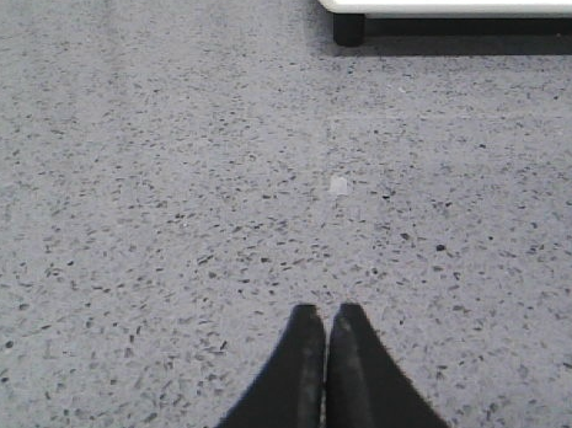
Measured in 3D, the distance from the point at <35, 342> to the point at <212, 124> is 0.123 m.
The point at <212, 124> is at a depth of 0.268 m.
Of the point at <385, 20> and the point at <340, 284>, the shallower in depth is the point at <340, 284>.
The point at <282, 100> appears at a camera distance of 0.285 m.
